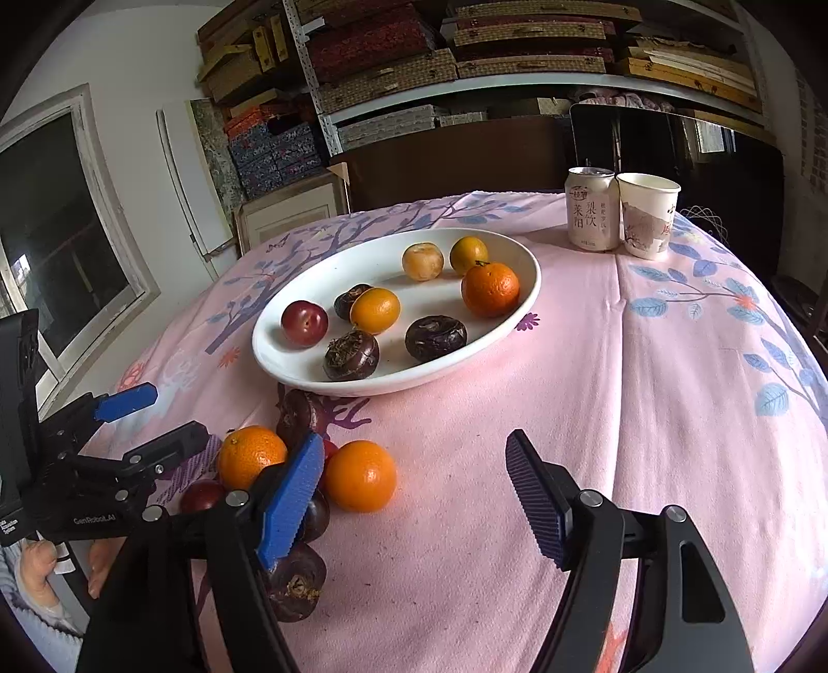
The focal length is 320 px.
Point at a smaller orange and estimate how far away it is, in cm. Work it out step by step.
Pixel: (490, 288)
Edge pixels: (461, 289), (519, 289)
Span in pixels = 519 − 461 = 58 px
True span ≈ 4.4 cm
Depth = focal length × true span / span in pixels = 320 × 4.4 / 58 = 24.3 cm
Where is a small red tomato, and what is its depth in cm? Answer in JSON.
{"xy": [303, 321], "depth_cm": 25.0}
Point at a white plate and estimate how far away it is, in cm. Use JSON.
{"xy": [375, 262], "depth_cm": 36.5}
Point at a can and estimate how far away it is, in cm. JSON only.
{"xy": [593, 202], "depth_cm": 27.1}
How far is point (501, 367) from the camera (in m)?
0.213
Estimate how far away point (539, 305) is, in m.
0.255
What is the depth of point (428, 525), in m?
0.142
